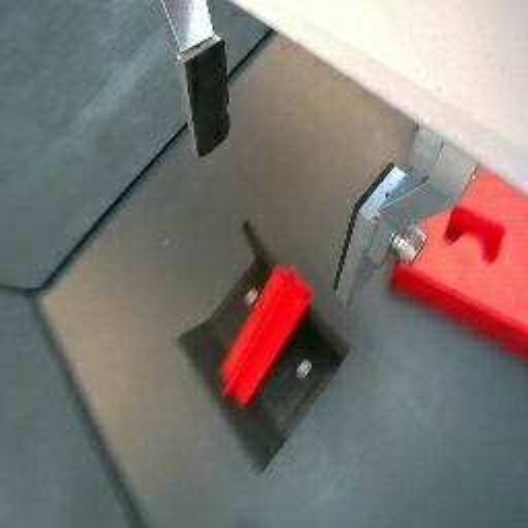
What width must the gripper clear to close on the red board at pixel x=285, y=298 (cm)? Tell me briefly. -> About 3.9 cm.
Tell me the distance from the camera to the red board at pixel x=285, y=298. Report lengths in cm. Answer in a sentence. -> The red board at pixel x=285, y=298 sits about 25.4 cm away.
